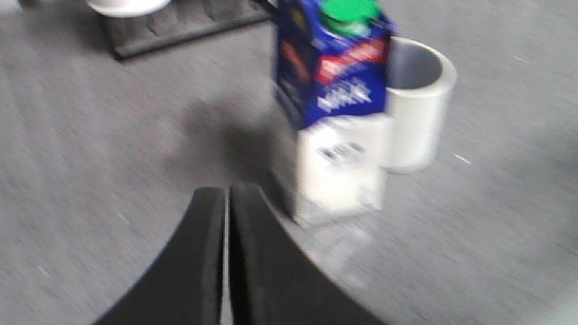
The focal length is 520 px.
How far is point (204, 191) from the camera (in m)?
0.110
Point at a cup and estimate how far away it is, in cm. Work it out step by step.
Location: (422, 74)
Endpoints: (417, 170), (424, 44)
Apparent span = sqrt((424 - 417)**2 + (170 - 44)**2) = 126 px
True span ~ 11.6 cm
Depth = focal length * true span / apparent span = 520 * 11.6 / 126 = 47.9 cm
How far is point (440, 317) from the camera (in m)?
0.373
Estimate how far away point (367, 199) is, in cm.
43.0
